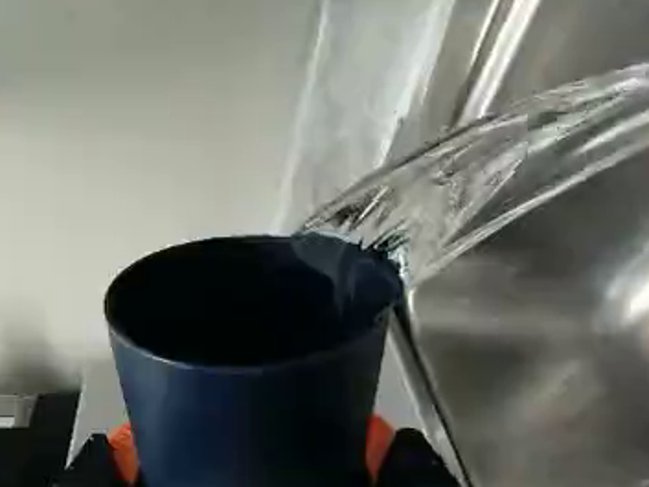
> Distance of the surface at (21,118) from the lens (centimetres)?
41.8
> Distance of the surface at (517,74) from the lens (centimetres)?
34.3
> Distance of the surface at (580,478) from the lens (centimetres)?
32.0
